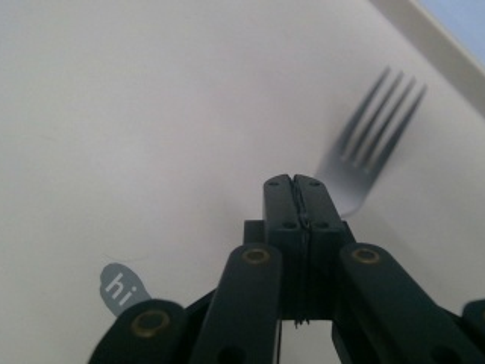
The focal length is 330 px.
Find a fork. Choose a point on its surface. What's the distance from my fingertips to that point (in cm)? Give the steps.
Where the fingertips would meet: pixel (289, 201), depth ≈ 11.2 cm
Fork: pixel (353, 163), depth ≈ 14.8 cm
Forward = object depth - fingertip depth = 14.8 - 11.2 = 3.6 cm
Right of the fingertips ≈ 3.2 cm
Down from the fingertips ≈ -1.5 cm
Distance = sqrt(forward^2 + right^2 + down^2) = sqrt(3.6^2 + 3.2^2 + (-1.5)^2) = 5.0 cm
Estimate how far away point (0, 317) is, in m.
0.147
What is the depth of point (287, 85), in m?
0.155
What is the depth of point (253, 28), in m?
0.160
